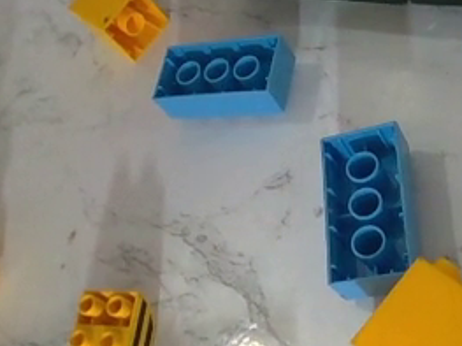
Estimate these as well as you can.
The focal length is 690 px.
<question>Give me the width of the small blue lego @ (368, 165), please.
1) 3.4 centimeters
2) 1.9 centimeters</question>
<answer>1</answer>
<question>What is the maximum extent of the small blue lego @ (368, 165)?
1) 1.7 centimeters
2) 13.2 centimeters
3) 3.4 centimeters
4) 6.7 centimeters</question>
<answer>4</answer>
<question>For the log: distance between the small blue lego @ (368, 165) and the yellow lego @ (438, 327)?
1) 14.1 centimeters
2) 46.1 centimeters
3) 25.5 centimeters
4) 7.8 centimeters</question>
<answer>4</answer>
<question>When you look at this picture and think about how far things are from the camera, which would you say is nearer, the small blue lego @ (368, 165) or the yellow lego @ (438, 327)?
1) the yellow lego
2) the small blue lego</question>
<answer>1</answer>
